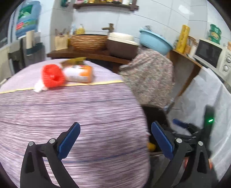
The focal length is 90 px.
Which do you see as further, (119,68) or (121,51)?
(119,68)

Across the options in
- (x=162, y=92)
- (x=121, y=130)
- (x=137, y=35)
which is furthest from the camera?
(x=137, y=35)

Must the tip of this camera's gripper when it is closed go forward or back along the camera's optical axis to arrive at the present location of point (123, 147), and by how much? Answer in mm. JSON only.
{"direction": "forward", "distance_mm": 39}

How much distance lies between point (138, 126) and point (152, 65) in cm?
54.9

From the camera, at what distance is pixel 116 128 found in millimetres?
204

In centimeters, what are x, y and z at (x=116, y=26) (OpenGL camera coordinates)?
(0.4, 80.7, -78.3)

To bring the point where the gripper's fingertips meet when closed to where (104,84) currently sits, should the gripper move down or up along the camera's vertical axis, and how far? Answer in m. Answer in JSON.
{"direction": "up", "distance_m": 0.083}

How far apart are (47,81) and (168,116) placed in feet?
2.905

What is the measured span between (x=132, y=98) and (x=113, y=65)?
46.1 centimetres

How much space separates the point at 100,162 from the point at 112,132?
7.8 cm

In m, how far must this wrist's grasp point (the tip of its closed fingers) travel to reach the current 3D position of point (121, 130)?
0.085

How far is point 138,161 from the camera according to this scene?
5.82 inches

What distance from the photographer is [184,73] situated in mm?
799

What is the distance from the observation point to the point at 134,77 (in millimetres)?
678

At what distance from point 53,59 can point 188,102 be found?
0.964 meters

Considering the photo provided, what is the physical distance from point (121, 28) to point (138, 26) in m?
0.196

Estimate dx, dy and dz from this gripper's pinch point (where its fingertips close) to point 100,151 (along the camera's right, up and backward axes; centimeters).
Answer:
(-3.1, -7.6, -2.4)

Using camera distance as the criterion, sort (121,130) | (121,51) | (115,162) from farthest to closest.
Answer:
(121,51), (121,130), (115,162)

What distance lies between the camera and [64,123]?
18.1 centimetres

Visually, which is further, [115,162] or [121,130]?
[121,130]

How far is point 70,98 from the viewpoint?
0.243m

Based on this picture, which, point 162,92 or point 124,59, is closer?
point 124,59

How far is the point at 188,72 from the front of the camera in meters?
0.722

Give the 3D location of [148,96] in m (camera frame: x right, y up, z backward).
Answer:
(0.294, 0.005, -0.763)

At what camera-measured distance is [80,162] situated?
0.127m

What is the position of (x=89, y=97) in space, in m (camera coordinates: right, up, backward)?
(-0.082, 0.000, -0.263)

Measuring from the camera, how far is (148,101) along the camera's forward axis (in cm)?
78.2
